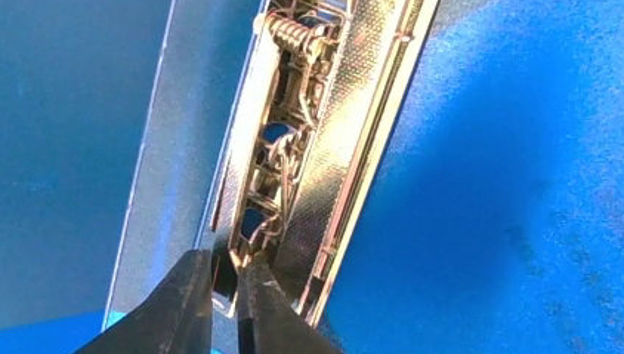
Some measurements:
Give me the depth of the metal clip at (x=349, y=61). Give it in cm.
Answer: 12.5 cm
Pixel (x=243, y=268) — depth? Give it in cm.
Answer: 13.1 cm
Tell me if pixel (x=5, y=322) is beyond 7.8 cm from the camera. True or false?
Answer: True
Compute the depth of pixel (x=531, y=128) in camera coordinates. Give it in cm.
Answer: 12.3 cm
Camera-to-pixel (x=447, y=256) range? Give it in cm.
Answer: 13.4 cm
